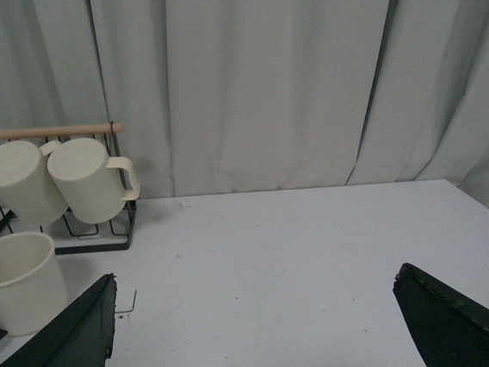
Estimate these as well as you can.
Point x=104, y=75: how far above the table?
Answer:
237 mm
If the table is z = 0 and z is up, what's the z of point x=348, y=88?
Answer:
205 mm
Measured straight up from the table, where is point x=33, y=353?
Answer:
274 mm
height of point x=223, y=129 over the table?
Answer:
140 mm
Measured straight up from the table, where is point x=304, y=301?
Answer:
0 mm
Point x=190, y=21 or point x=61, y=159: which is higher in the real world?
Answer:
point x=190, y=21
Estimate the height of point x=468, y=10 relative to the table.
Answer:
313 mm
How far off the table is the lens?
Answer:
336 mm
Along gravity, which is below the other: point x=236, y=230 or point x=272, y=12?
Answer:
point x=236, y=230
